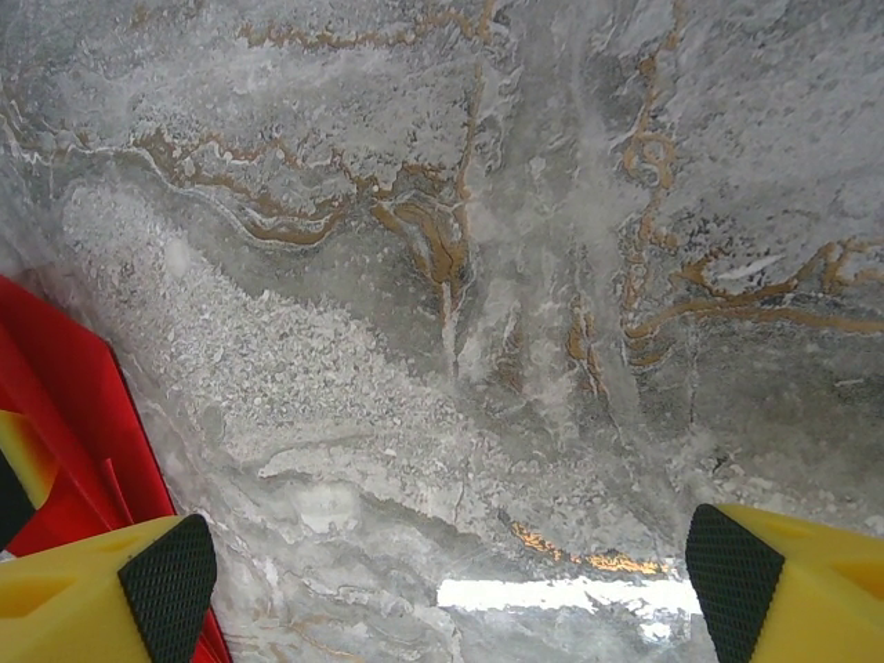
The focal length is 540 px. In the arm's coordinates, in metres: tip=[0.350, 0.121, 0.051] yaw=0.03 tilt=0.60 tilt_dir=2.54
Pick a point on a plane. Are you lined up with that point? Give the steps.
Plane: at (69, 415)
Spot straight below the gripper: (526, 467)
Error right in the image ≈ -0.175 m
Error up in the image ≈ -0.003 m
Image right, in the arm's axes = (cos(yaw), sin(yaw)) = (cos(0.03), sin(0.03)) = (1.000, 0.030)
Image up, in the arm's axes = (-sin(yaw), cos(yaw)) = (-0.030, 1.000)
Move = error right · image right + error up · image up = -0.175 · (1.000, 0.030) + (-0.003) · (-0.030, 1.000) = (-0.175, -0.008) m
Target = tip + move = (0.350, 0.121) + (-0.175, -0.008) = (0.175, 0.113) m
Distance to move = √((-0.175)² + (-0.008)²) = 0.175 m
Lined up (within 0.02 m)? 0.175 ≥ 0.02, so no
